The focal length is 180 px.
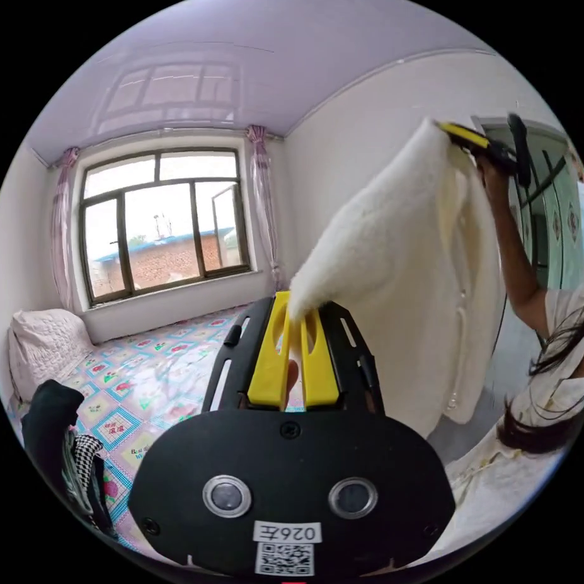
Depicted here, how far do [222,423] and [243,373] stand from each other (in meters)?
0.025

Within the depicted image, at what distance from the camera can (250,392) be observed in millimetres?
63

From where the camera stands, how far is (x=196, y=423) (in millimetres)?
45

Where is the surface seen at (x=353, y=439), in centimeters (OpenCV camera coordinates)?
(1.9, 4.6, 4.1)

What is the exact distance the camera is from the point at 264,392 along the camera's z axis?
64 millimetres

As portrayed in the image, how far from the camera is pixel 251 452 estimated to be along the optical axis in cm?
3.9

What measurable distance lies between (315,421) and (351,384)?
25 mm

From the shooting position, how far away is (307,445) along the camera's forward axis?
4.1cm

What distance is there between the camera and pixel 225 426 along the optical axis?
4.6cm

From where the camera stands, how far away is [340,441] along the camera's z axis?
0.135ft

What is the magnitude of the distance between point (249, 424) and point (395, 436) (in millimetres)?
48

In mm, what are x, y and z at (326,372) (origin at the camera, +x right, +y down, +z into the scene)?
(15, 34, 71)

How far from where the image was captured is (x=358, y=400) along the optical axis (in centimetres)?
5.9

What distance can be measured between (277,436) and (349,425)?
0.023 m

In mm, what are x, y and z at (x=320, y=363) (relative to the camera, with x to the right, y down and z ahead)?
(13, 32, 75)

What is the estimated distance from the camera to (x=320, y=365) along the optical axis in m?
0.074
